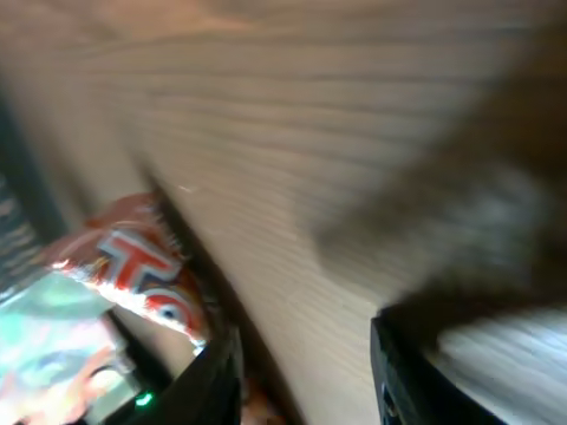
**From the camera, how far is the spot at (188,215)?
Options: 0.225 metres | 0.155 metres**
0.155 metres

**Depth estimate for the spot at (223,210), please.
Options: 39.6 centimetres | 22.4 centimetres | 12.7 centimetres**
12.7 centimetres

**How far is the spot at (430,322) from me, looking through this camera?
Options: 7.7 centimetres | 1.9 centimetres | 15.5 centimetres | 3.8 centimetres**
7.7 centimetres

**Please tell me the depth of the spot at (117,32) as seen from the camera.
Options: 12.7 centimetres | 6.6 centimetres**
12.7 centimetres

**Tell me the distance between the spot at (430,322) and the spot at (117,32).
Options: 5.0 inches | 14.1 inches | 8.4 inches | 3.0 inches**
5.0 inches

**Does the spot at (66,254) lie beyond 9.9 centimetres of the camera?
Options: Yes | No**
Yes

